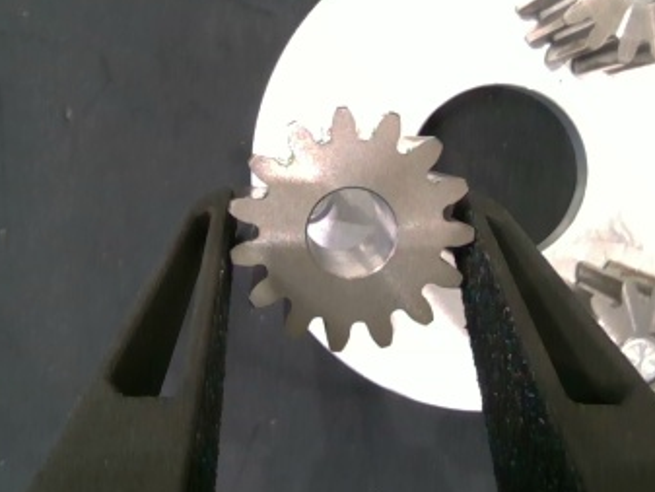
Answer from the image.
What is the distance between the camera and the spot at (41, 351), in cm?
I'd say 19.1 cm.

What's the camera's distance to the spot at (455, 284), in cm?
Roughly 11.0 cm.

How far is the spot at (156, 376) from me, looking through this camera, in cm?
8.5 cm or so.

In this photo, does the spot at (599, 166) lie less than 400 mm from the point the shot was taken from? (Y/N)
Y

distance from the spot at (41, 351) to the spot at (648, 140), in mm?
It comes to 190 mm.

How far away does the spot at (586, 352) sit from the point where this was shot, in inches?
Depth: 3.5 in.

